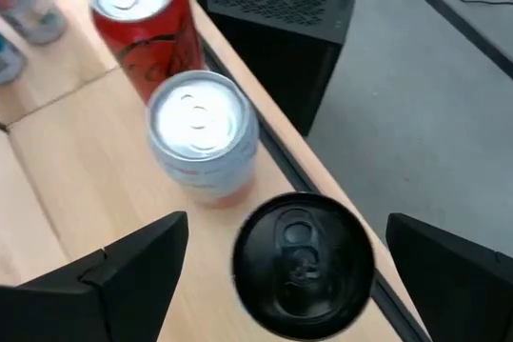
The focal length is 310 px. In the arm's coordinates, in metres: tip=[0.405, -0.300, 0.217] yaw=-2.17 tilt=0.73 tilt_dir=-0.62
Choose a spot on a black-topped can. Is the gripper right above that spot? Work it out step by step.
Black-topped can: at (304, 265)
Where the gripper would land: (287, 232)
Offset right in the picture ≈ 0.006 m
Offset up in the picture ≈ -0.012 m
Picture right, in the arm's axes = (cos(yaw), sin(yaw)) = (cos(-2.17), sin(-2.17)) = (-0.564, -0.826)
Picture up, in the arm's axes = (-sin(yaw), cos(yaw)) = (0.826, -0.564)
Move = offset right × picture right + offset up × picture up = 0.006 × (-0.564, -0.826) + (-0.012) × (0.826, -0.564) = (-0.013, 0.002) m
Goal = tip + move = (0.405, -0.300) + (-0.013, 0.002) = (0.392, -0.298) m
Distance to move = √((-0.013)² + 0.002²) = 0.013 m
Lined up (within 0.02 m)? 0.013 < 0.02, so yes
